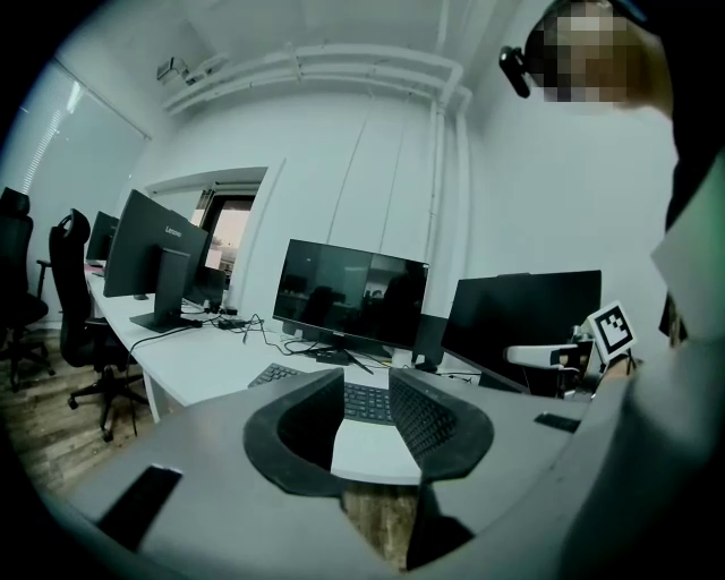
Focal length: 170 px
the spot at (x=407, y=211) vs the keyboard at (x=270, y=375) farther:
the spot at (x=407, y=211)
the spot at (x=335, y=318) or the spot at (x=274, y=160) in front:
the spot at (x=335, y=318)
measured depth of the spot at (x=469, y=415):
52 mm
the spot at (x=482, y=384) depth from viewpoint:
505 mm
